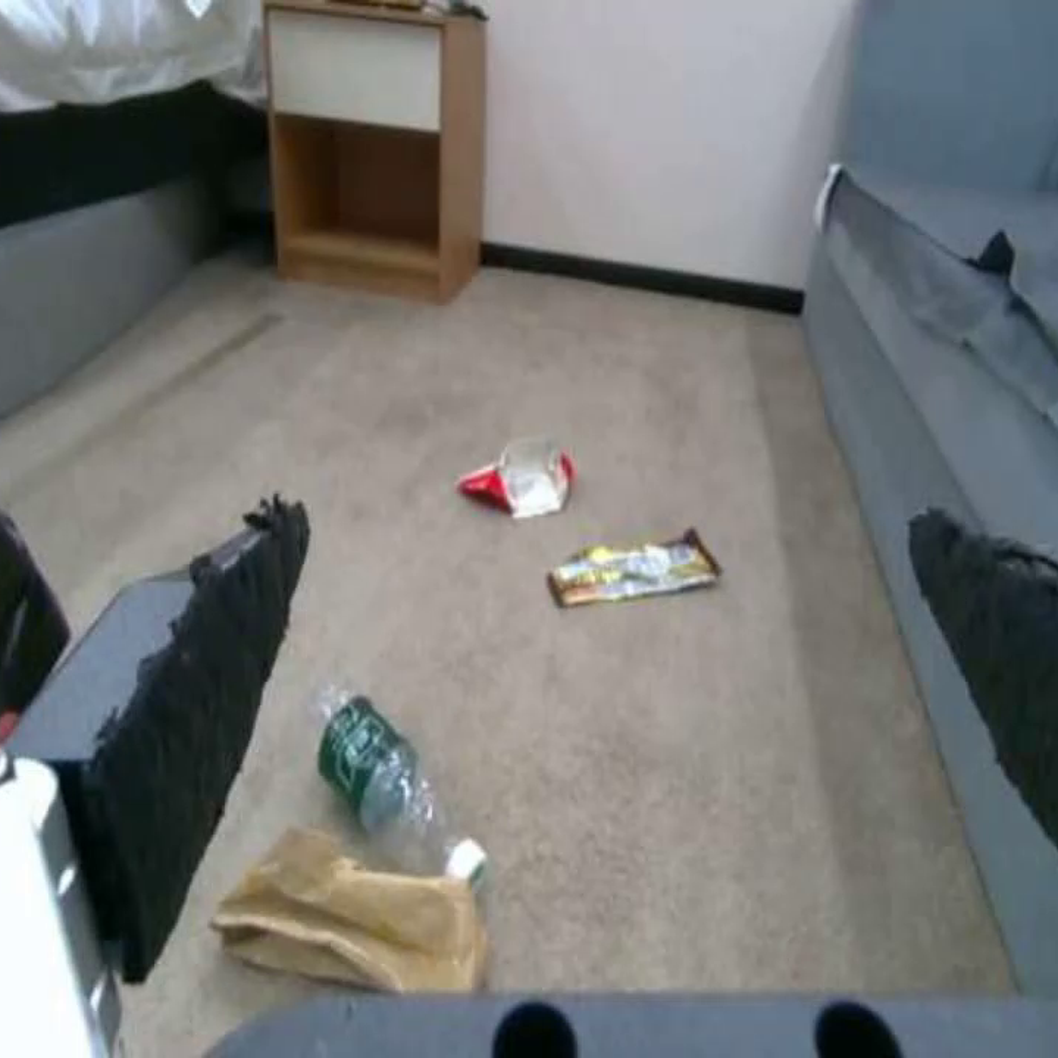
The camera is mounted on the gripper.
> Give the depth of the brown paper bag relative to the camera. I need it in millimeters. No need to be exact.
480
> How much length does the brown paper bag have, in millimeters? No need to be exact.
173
